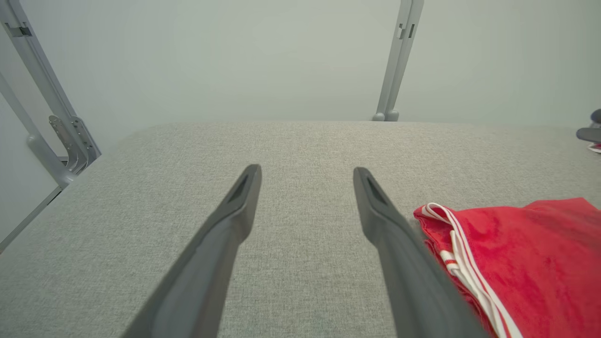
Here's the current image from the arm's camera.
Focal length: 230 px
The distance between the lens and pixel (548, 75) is 71.7 centimeters.
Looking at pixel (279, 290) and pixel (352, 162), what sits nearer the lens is pixel (279, 290).
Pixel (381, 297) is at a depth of 17.9 centimeters.
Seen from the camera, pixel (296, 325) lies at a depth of 16.5 centimeters.
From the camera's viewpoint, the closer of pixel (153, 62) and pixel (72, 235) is pixel (72, 235).
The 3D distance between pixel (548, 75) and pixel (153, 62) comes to 123.1 centimeters.
